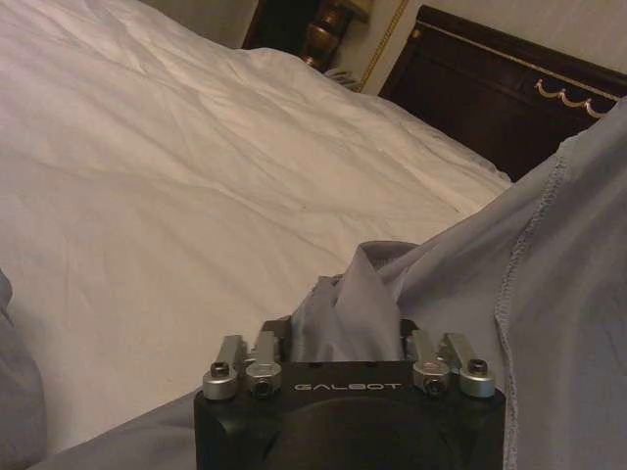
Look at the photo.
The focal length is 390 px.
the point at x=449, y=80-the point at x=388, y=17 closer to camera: The point at x=449, y=80
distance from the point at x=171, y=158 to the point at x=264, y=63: 132.3 centimeters
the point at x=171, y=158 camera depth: 37.0 centimeters
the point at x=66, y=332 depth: 17.3 centimeters
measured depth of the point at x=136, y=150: 34.6 centimeters
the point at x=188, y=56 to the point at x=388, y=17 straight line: 193.5 centimeters
